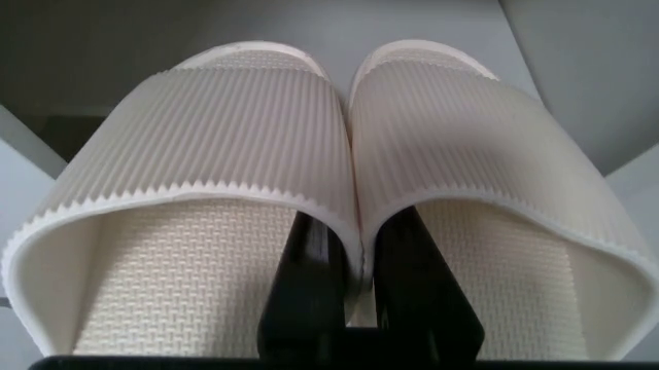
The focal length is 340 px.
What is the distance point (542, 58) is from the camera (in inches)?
8.95

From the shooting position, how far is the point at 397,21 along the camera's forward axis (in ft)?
0.86

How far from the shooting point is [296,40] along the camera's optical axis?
0.25m

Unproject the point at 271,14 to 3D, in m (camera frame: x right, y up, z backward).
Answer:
(-0.043, 0.132, -0.259)

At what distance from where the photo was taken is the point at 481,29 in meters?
0.27

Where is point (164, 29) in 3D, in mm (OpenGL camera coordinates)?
(-124, 119, -255)

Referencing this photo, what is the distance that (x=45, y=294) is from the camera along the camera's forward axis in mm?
102

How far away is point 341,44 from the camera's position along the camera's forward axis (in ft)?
0.83

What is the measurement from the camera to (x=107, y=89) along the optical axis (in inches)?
9.64

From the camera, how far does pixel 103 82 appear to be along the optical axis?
0.809 feet

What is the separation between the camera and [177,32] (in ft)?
0.83

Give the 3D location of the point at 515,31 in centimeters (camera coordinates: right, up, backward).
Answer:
(14.6, 11.9, -25.7)
